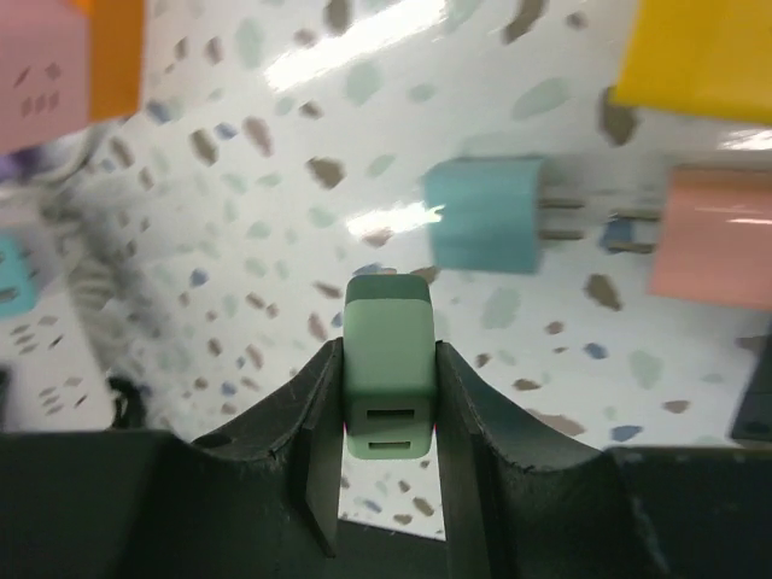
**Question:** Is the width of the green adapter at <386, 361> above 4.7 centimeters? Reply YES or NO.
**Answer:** NO

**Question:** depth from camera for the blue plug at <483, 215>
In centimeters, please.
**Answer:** approx. 17.5 centimeters

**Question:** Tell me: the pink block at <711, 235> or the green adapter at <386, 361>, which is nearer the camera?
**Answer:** the green adapter

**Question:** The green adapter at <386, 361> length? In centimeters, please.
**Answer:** approx. 5.2 centimeters

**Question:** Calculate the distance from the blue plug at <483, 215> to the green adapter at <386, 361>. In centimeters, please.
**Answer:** approx. 7.8 centimeters

